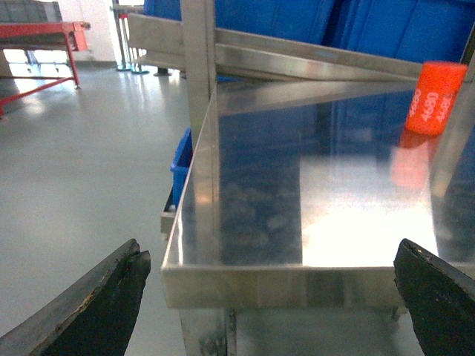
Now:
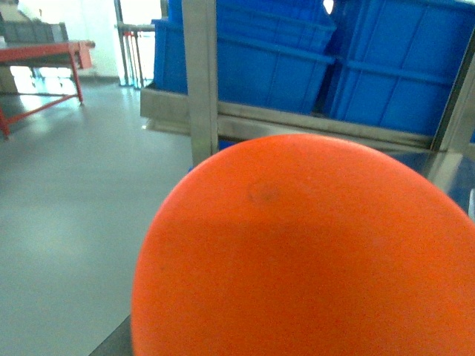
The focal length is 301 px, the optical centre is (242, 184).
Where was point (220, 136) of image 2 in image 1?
[218, 65]
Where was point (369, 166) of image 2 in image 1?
moved
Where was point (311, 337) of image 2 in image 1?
out of view
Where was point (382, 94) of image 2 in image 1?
[399, 19]
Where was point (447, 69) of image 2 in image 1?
out of view
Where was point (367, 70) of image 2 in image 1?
out of view
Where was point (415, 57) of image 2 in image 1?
out of view
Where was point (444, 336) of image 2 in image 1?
out of view
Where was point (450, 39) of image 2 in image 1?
out of view
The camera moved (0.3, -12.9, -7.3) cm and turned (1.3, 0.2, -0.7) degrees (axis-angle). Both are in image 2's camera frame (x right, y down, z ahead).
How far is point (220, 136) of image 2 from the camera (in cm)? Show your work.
In image 1: (218, 65)
Lens distortion: small
With the camera's turn undone = (218, 65) rotated by (-1.3, -0.2, 0.7) degrees = (219, 73)
Parallax in y = 73 - 136 = -63 px
Pixels from centre = 73 - 184 = -111 px
Depth = (focal length · move down - pixels from centre · move ahead) / parallax = (301 · (-12.9) - (-111) · (-7.3)) / (-63) = (-3882.9 - 810.3) / (-63) = -4693.2 / (-63) = 74.5 cm
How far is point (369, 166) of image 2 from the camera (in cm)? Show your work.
In image 1: it moved, so can't triangulate
Estimated depth ≈ 7.7 cm
